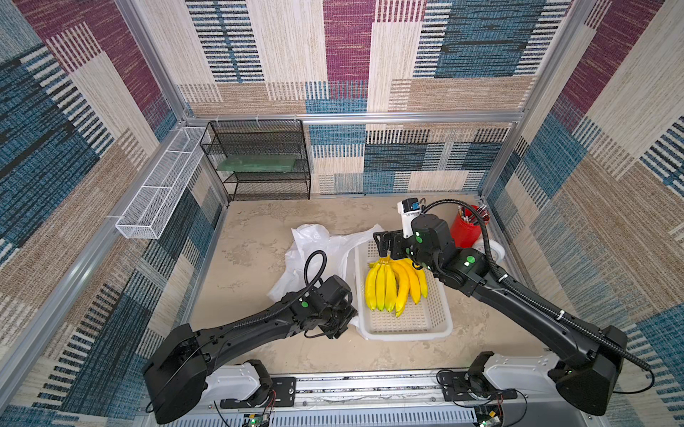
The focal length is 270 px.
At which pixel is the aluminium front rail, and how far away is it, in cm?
(382, 398), 73.8 cm
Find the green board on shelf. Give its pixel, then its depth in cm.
(232, 163), 100.9 cm
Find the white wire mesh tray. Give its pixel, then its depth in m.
(169, 188), 0.722 m
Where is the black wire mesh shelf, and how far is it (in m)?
(255, 163), 0.958 m
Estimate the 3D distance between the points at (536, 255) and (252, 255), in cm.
103.0
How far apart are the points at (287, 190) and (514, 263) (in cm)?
100.5
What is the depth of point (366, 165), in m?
1.16
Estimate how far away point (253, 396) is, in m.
0.64
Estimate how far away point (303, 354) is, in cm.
81.7
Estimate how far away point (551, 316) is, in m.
0.44
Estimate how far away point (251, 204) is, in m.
1.22
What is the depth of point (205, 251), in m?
1.10
